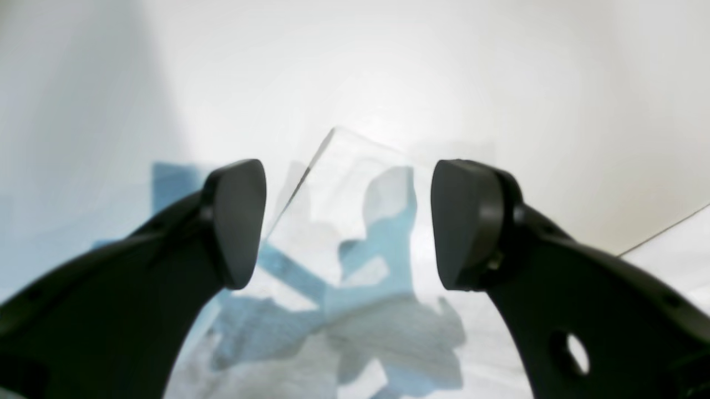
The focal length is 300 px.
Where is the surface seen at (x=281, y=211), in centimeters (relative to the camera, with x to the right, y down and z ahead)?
(-3.8, 0.4, 14.5)

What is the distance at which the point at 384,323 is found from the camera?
15.8 cm

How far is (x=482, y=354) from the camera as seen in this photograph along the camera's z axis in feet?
0.552

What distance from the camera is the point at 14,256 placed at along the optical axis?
0.421ft

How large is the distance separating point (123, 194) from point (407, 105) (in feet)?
0.452

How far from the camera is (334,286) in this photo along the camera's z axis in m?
0.152

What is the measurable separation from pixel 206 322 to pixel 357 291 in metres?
0.074

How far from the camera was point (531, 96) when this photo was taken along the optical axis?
16.0 centimetres

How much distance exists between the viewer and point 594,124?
0.550 feet

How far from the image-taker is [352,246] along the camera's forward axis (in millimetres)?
152

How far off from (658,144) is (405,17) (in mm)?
167

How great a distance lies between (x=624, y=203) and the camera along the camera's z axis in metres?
0.175

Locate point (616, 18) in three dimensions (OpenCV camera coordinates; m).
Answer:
(0.142, -0.103, 0.165)

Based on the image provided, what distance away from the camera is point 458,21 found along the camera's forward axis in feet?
0.494

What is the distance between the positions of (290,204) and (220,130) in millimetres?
46

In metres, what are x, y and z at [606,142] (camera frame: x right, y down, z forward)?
(0.140, -0.035, 0.170)

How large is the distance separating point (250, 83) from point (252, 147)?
2.9cm
